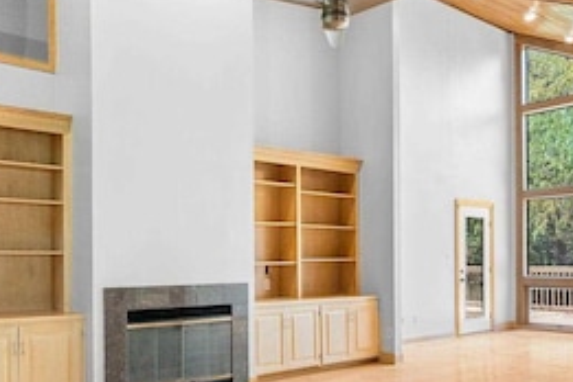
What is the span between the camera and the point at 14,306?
17.8ft

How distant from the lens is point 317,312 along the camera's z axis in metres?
7.07

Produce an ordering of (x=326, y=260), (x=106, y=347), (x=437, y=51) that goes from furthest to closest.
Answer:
(x=437, y=51) → (x=326, y=260) → (x=106, y=347)

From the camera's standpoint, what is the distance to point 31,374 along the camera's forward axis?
4934mm

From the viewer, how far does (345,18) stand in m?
4.74

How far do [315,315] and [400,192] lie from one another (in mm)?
2357

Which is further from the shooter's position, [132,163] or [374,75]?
[374,75]

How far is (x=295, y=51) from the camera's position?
805cm

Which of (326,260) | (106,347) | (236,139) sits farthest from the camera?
(326,260)

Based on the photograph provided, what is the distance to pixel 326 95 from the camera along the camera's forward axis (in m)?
8.31

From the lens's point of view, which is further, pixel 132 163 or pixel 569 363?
pixel 569 363

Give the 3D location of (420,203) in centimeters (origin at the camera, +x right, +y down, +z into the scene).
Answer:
(199, 21, 968)

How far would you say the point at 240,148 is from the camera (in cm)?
642

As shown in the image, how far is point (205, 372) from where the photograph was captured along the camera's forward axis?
19.3 ft

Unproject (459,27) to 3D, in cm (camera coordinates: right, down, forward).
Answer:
(272, -252, 1051)

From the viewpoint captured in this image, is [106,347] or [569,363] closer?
[106,347]

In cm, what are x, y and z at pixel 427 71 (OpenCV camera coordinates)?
(210, -175, 995)

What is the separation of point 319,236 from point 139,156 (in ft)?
9.83

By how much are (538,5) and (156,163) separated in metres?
5.40

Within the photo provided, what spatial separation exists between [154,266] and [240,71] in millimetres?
2141

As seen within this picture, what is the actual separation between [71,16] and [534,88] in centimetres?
831

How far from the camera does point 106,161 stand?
5.42 meters

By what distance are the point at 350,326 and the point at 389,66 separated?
3.11m
